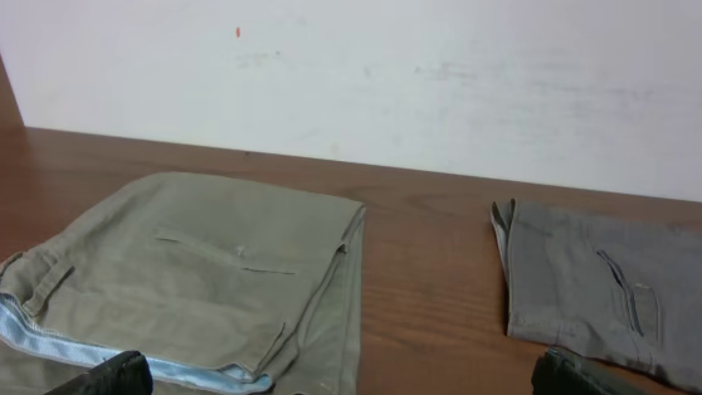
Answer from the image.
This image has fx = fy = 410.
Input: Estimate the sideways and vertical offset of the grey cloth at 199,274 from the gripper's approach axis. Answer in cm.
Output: left 11.5 cm, down 10.5 cm
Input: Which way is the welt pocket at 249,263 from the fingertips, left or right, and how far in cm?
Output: left 8.0 cm
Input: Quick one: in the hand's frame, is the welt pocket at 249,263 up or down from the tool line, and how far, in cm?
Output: down 10.9 cm
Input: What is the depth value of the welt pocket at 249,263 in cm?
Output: 34.9 cm
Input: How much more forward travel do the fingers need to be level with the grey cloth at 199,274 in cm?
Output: 20.4 cm
